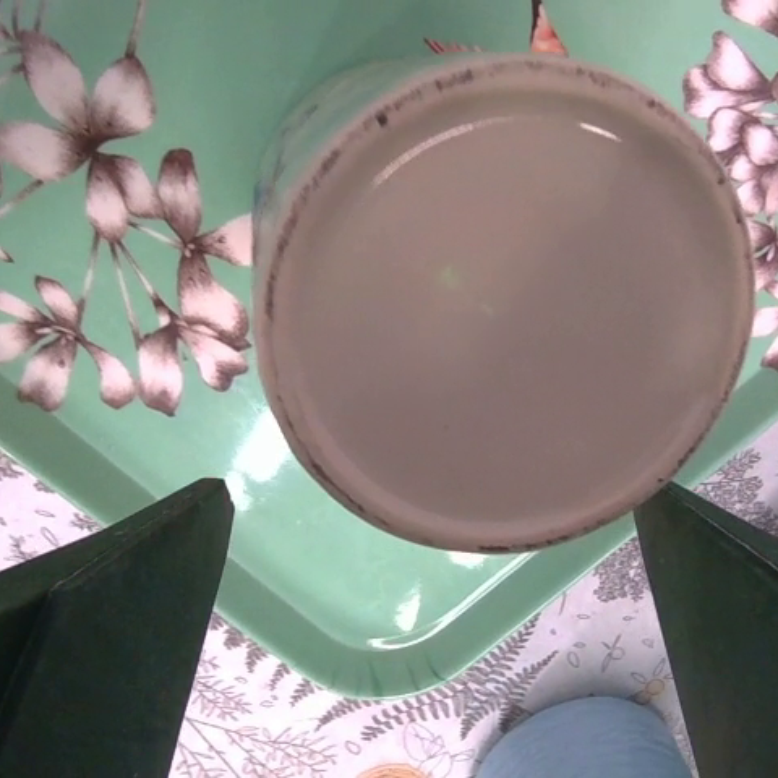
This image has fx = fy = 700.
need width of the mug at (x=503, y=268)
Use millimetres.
I'd say 73 millimetres.
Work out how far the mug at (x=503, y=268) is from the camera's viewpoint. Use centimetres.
About 9.6 centimetres from the camera.
